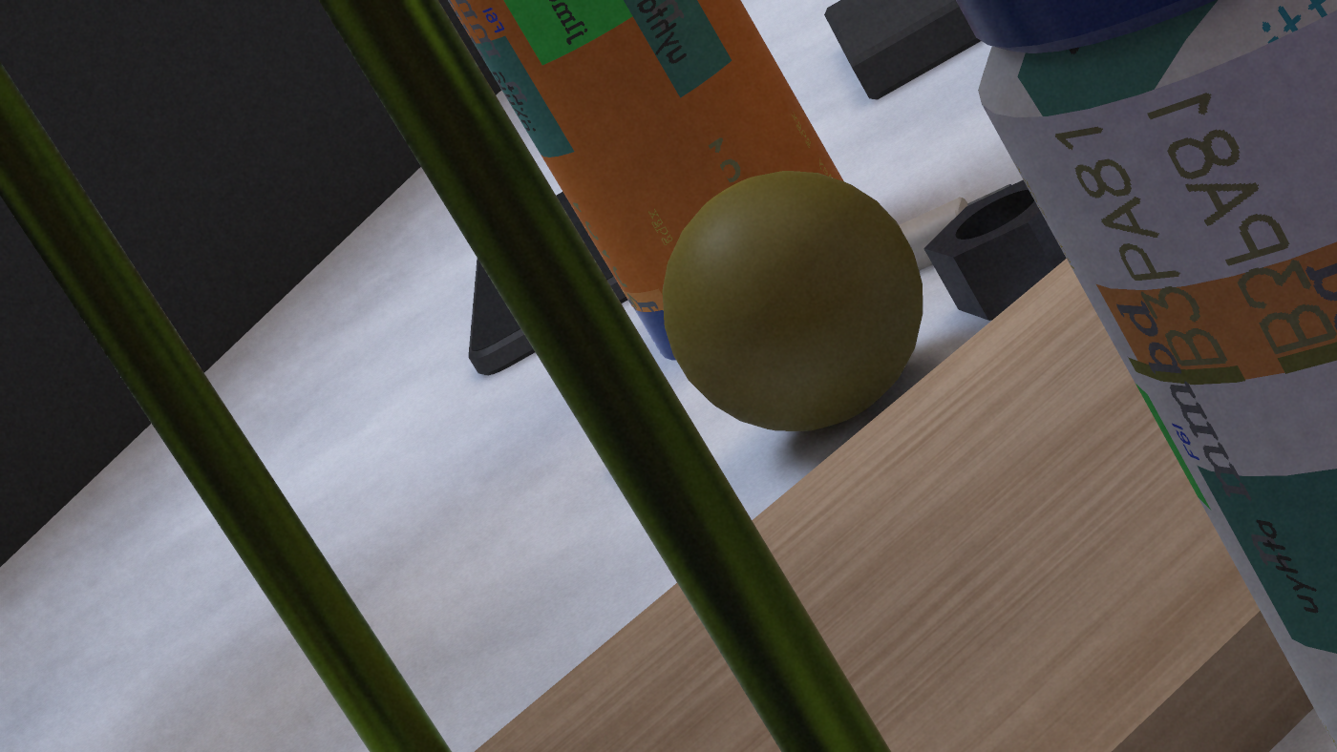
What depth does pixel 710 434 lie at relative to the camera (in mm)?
677

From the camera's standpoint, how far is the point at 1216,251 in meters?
0.303

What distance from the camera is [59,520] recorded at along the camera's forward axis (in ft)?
3.161

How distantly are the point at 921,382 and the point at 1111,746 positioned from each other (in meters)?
0.182

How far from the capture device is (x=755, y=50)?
72.7cm

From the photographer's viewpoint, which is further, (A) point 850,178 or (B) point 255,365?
(B) point 255,365

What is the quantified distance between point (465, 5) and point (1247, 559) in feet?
1.361

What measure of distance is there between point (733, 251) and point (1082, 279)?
281 mm

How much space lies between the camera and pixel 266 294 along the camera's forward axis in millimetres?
1091

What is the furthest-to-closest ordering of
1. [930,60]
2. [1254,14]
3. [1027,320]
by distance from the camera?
[930,60]
[1027,320]
[1254,14]

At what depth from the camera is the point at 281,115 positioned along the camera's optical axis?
112.7 cm

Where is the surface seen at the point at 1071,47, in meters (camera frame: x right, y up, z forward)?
(0.043, 0.035, 0.307)

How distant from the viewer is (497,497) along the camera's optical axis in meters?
0.723

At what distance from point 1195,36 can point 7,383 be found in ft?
2.412

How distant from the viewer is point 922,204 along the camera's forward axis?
752mm

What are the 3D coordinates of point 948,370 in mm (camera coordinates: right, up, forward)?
(55, 1, 573)

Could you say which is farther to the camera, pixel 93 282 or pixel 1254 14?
pixel 93 282
